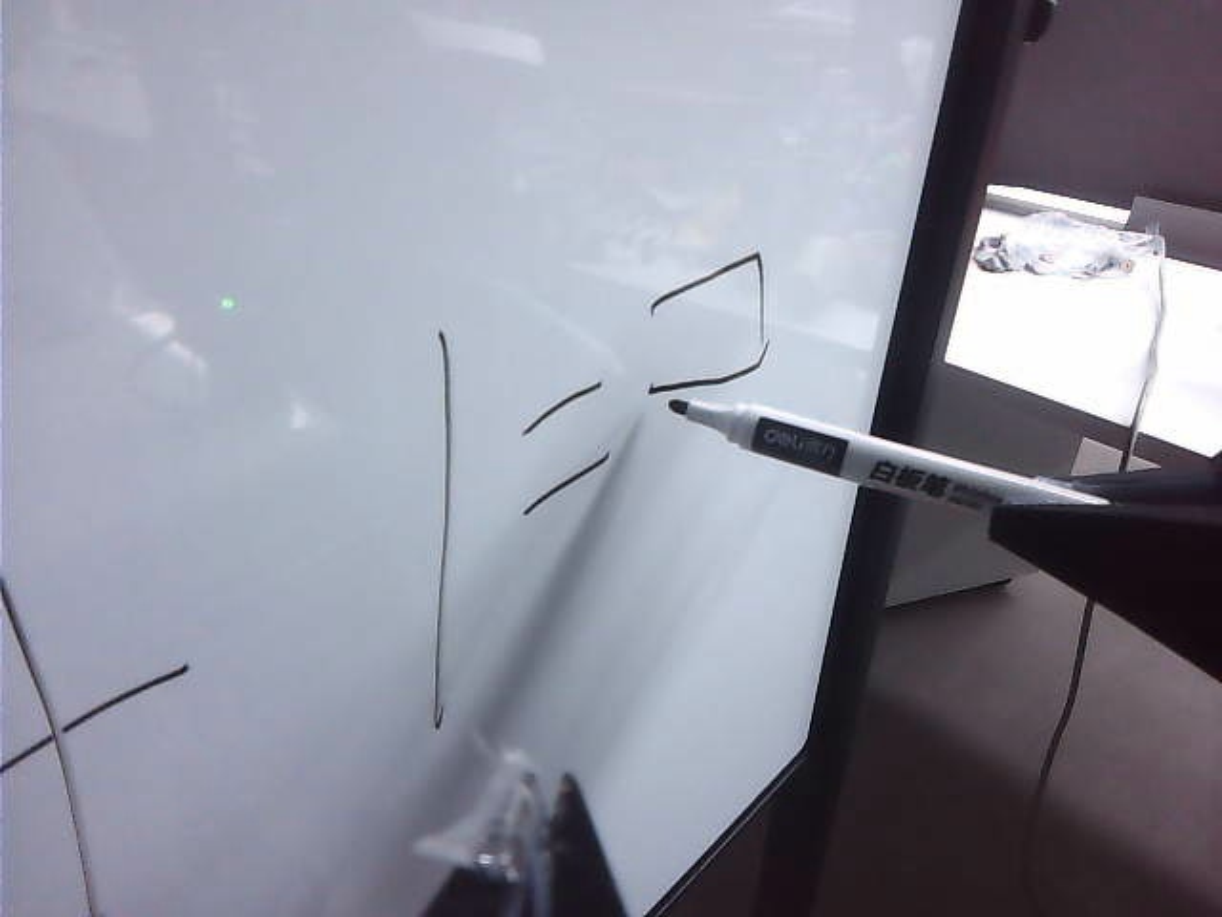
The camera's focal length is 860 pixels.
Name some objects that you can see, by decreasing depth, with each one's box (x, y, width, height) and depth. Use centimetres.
- clear plastic bag: [974, 212, 183, 67]; 117.4 cm
- whiteboard: [2, 0, 957, 917]; 20.7 cm

